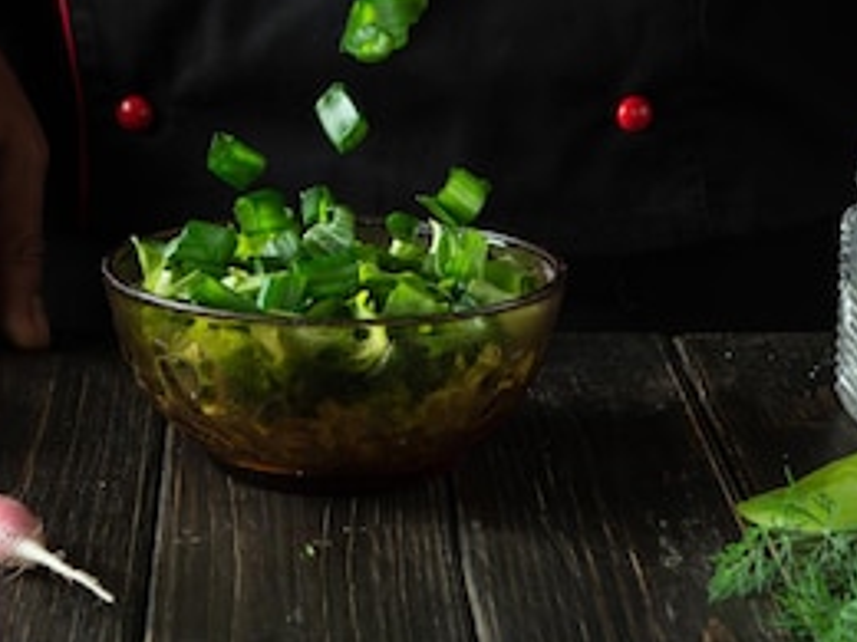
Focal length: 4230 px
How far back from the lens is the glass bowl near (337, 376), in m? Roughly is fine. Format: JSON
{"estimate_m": 1.3}

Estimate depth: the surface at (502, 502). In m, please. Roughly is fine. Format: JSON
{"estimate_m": 1.3}

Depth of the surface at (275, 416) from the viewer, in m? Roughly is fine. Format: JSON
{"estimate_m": 1.3}

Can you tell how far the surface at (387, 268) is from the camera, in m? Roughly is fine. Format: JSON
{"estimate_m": 1.3}

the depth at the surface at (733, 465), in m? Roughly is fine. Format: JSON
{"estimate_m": 1.3}

